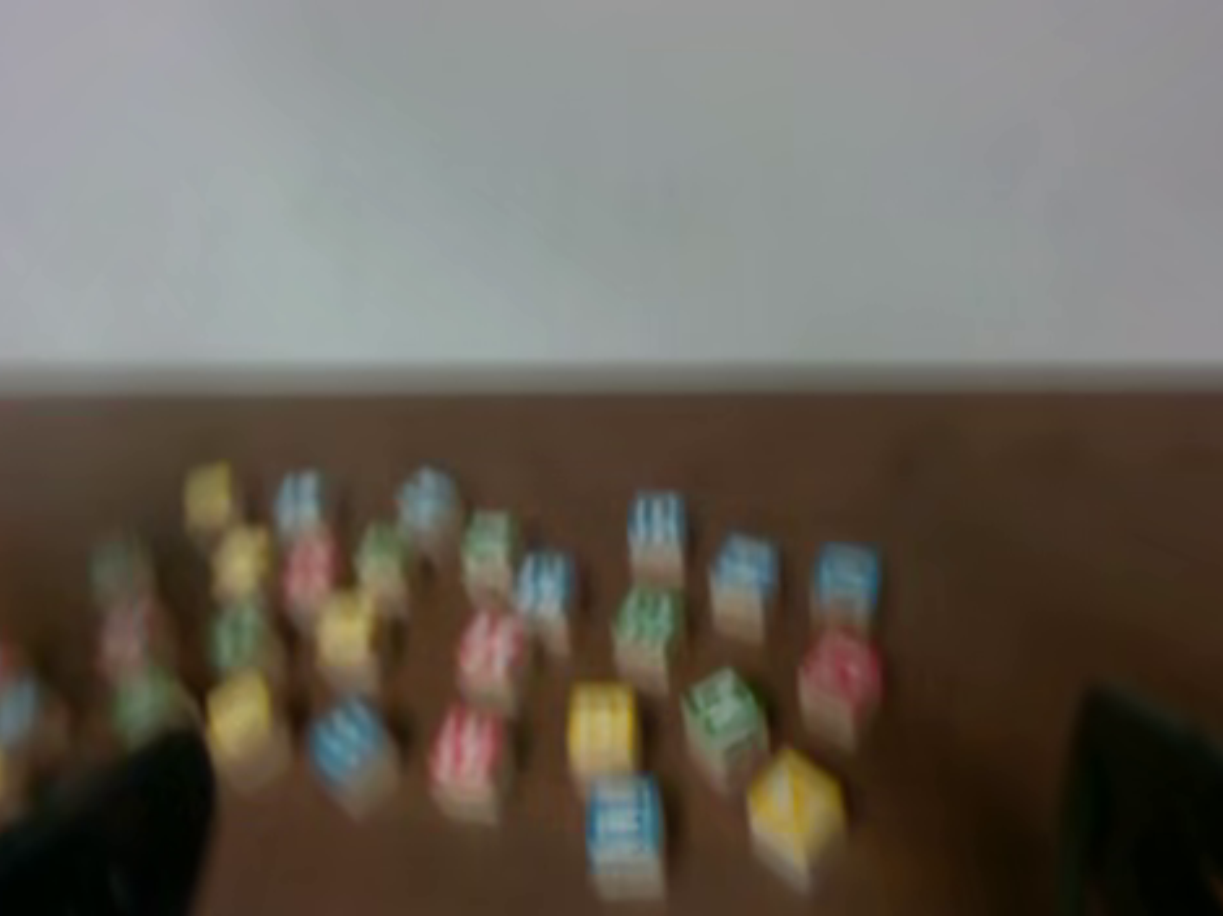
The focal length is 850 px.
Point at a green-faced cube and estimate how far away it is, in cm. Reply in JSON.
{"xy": [727, 740], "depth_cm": 38.4}
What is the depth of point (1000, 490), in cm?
50.0
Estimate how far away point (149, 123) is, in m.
0.597
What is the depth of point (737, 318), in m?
0.597
